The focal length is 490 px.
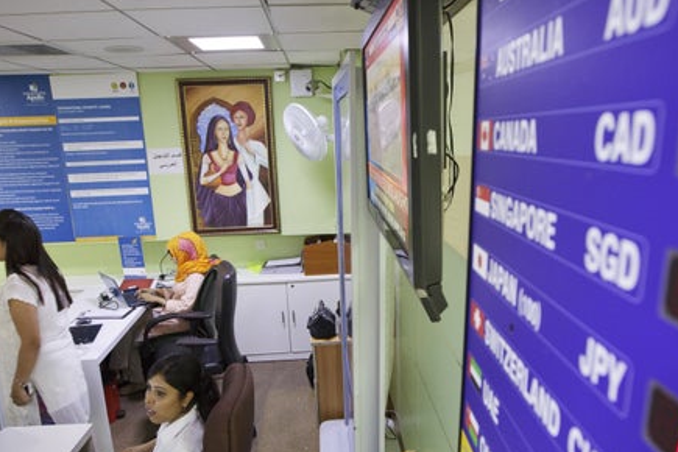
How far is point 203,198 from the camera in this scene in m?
4.46

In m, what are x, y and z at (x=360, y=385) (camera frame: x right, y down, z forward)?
(0.09, 0.63, 1.91)

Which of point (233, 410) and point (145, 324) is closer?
point (233, 410)

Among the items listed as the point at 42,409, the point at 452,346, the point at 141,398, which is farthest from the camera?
the point at 141,398

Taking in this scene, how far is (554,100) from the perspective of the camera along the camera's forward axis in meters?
0.64

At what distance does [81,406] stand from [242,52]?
2.37 meters

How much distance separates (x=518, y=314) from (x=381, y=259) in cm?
106

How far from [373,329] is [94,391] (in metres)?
1.90

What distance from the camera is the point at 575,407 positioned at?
58 cm

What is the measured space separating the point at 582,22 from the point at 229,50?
3169mm

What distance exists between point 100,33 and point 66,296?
1428 millimetres

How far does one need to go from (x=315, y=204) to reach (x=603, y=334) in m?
3.94

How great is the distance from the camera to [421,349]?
2.07 m

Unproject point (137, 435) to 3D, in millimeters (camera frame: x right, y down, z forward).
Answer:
(-1330, 1408, 3351)

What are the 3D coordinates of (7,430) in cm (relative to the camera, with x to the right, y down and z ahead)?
(-136, 85, 212)

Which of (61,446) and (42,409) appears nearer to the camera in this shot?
(61,446)

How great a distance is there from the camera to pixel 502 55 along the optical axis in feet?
2.68

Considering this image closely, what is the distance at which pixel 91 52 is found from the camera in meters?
3.46

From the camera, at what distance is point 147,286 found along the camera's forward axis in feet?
14.0

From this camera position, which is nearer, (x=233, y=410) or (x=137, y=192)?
(x=233, y=410)

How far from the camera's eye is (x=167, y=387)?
5.90 ft

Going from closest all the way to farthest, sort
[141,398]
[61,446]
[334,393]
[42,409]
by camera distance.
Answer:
[61,446] → [42,409] → [334,393] → [141,398]

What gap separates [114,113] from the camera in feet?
14.5
